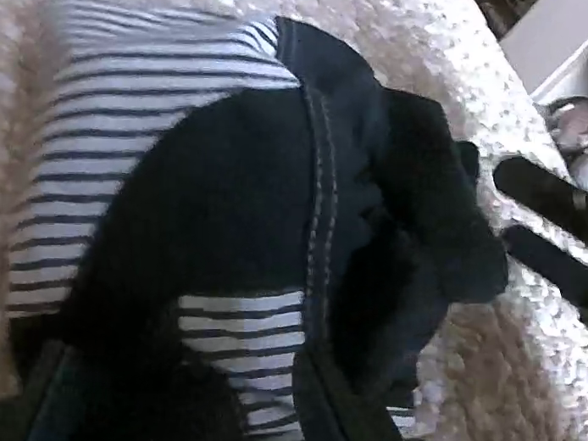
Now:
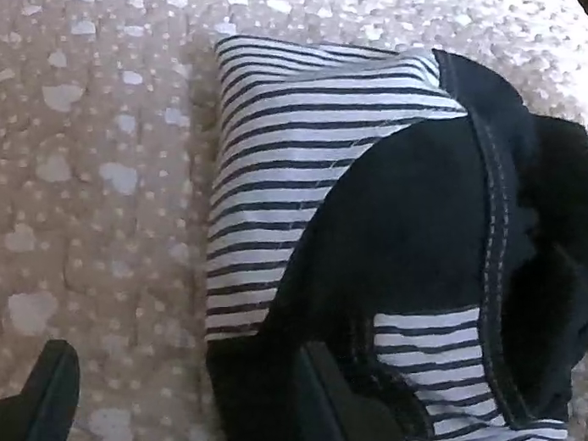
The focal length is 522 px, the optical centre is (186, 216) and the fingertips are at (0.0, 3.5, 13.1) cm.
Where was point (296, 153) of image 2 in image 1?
[103, 121]
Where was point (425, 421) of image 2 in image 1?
[237, 411]
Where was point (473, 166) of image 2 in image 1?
[300, 141]
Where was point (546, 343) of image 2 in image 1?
[382, 329]
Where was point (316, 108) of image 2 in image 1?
[129, 74]
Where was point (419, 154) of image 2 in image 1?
[239, 126]
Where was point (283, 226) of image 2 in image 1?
[84, 198]
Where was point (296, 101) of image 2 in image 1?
[107, 66]
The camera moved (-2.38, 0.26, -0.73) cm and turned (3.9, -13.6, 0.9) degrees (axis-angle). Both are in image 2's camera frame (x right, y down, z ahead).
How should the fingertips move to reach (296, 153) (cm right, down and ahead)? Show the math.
Same point in image 1: (103, 121)
Lens distortion: small
Corrected for the turn = (103, 121) rotated by (-3.9, 13.6, -0.9) degrees = (227, 159)
Shift in x = 227 − 296 = -69 px
Pixels from centre = 227 − 186 = 41 px
Depth = (focal length × move right − pixels from centre × move ahead) / shift = (522 × (-2.38) − 41 × (-0.73)) / (-69) = (-1242.36 − (-29.93)) / (-69) = -1212.43 / (-69) = 17.6 cm
Right of the camera = (x − centre x) × depth / focal length = (296 − 186) × 17.6 / 522 = 3.7 cm
Down from the camera = (y − centre y) × depth / focal length = (153 − 216) × 17.6 / 522 = -2.1 cm
From the fingertips = (right, down, depth) − fingertips = (3.7, -2.1, 17.6) − (0.0, 3.5, 13.1) = (3.7, -5.6, 4.5) cm
Would closing now pinch that exact spot? no
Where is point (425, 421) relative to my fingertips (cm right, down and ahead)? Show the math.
Same point in image 1: (237, 411)
Lens distortion: too large to triangulate
Depth ≈ 14.0 cm
Right of the camera ≈ 7.4 cm
Down from the camera ≈ 6.3 cm
From the fingertips = (right, down, depth) − fingertips = (7.4, 6.3, 14.0) − (0.0, 3.5, 13.1) = (7.4, 2.8, 0.9) cm
Would closing now pinch that exact spot? no
